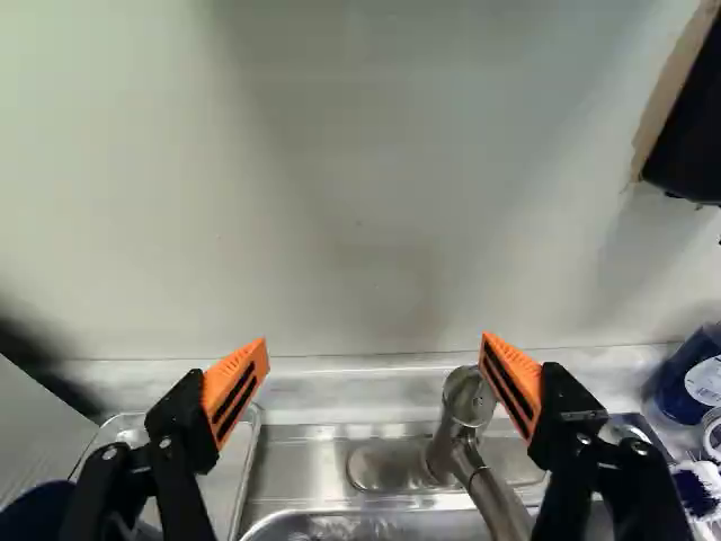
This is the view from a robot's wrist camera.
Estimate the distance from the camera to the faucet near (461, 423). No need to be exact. 254 millimeters
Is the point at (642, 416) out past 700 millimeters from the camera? no
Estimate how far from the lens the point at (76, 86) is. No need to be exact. 181 millimeters
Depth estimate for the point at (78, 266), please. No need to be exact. 281 millimeters
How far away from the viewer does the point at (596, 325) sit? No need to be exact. 363 millimeters
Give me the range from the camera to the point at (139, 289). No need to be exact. 303 millimeters
